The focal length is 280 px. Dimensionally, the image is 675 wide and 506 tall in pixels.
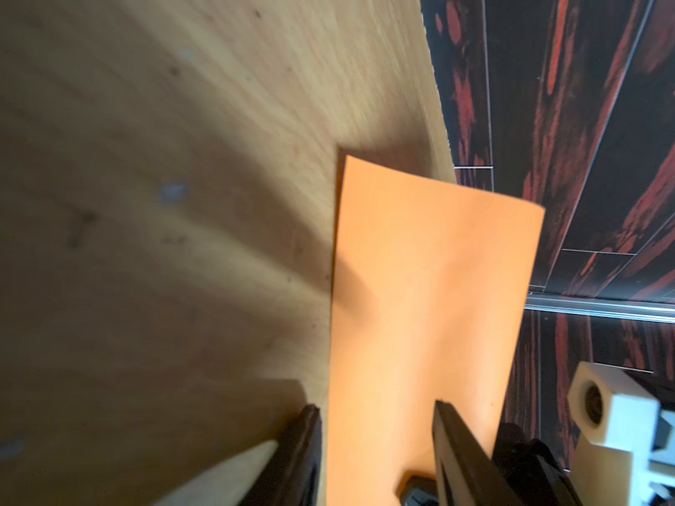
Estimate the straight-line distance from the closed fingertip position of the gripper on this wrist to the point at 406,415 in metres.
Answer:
0.032

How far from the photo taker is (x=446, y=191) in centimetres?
10.4

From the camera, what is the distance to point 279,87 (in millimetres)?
84

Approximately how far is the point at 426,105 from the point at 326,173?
0.149 m

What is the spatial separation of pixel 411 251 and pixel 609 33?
25.2 centimetres

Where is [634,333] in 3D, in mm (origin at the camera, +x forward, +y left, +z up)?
(585, -705, -179)

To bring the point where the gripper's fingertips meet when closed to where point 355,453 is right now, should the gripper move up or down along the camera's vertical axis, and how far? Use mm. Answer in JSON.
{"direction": "down", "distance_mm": 26}

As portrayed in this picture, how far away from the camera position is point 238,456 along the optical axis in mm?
76

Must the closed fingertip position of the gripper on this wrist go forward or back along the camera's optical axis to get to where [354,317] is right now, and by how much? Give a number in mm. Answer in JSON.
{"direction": "forward", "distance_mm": 19}

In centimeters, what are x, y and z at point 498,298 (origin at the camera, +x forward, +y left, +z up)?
(10.8, -6.6, -1.7)

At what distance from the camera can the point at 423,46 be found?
197mm

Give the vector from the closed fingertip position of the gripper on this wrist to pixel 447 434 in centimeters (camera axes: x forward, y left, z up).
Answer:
(-1.6, -1.9, 0.3)

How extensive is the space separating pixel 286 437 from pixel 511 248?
0.100 metres

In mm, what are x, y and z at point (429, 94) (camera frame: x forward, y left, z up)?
(215, -73, 116)

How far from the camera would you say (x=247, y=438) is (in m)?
0.078

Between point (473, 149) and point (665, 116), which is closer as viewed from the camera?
point (665, 116)

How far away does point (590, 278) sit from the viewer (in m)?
0.543

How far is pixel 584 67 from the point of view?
21.8 cm

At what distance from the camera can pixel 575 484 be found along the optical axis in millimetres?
139

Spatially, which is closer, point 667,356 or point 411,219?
point 411,219

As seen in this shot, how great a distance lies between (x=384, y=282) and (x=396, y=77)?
0.384 feet

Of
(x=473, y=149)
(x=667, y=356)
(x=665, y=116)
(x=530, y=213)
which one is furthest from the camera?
(x=667, y=356)

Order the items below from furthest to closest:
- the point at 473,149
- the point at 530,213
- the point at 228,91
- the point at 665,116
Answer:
the point at 473,149
the point at 665,116
the point at 530,213
the point at 228,91

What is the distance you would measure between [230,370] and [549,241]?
0.565 metres

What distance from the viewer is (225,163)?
0.071m

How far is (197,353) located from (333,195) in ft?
0.220

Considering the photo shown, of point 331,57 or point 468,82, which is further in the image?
point 468,82
